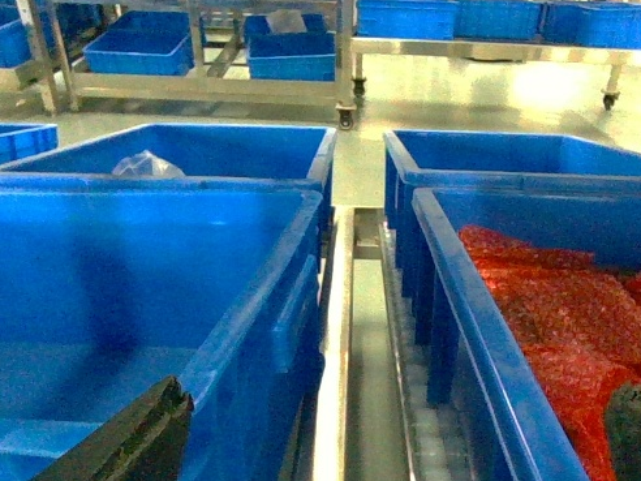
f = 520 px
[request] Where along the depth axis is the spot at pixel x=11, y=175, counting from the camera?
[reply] Its depth is about 21.8 in.
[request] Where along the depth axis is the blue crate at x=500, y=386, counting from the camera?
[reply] Its depth is about 7.7 in.
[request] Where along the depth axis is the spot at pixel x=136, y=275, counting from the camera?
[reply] Its depth is about 19.2 in.
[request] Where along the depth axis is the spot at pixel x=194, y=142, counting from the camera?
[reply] Its depth is about 38.4 in.
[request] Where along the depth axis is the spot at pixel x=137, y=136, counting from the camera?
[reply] Its depth is about 36.5 in.
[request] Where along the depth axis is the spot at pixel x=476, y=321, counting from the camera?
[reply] Its depth is about 9.5 in.
